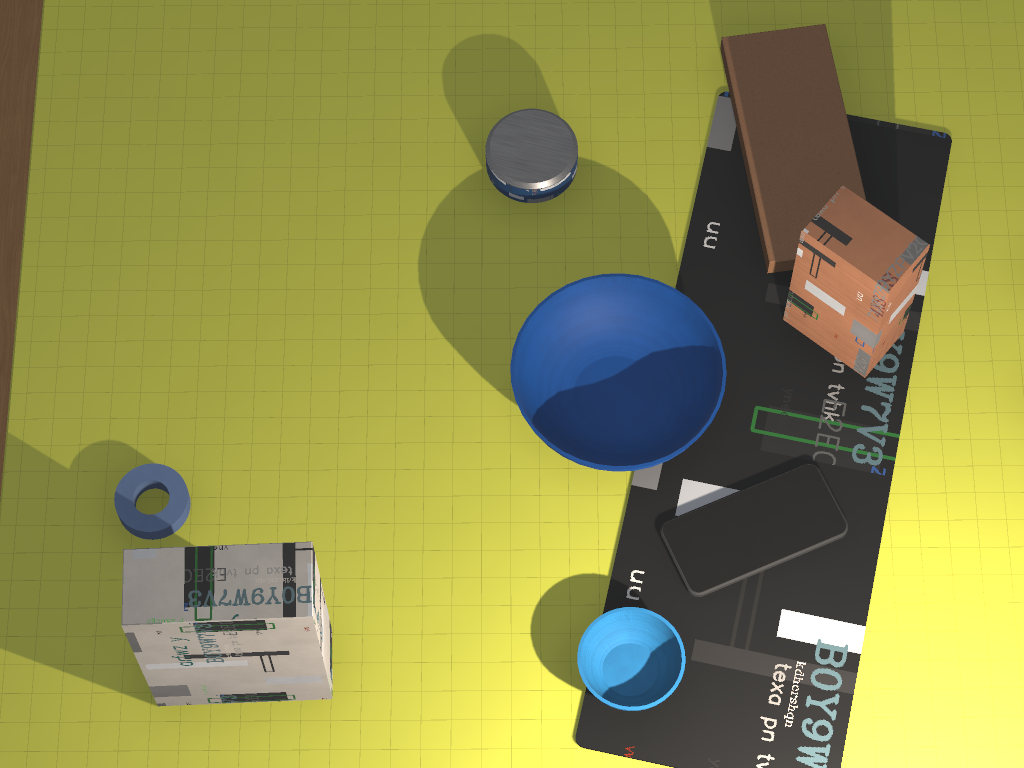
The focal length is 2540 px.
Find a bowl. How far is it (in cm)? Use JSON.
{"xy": [618, 372], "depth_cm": 226.6}
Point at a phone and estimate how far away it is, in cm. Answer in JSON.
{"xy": [753, 529], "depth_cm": 219.8}
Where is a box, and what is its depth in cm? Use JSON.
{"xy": [854, 280], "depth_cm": 213.6}
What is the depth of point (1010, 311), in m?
2.295
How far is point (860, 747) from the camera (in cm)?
212.9
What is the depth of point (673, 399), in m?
2.252
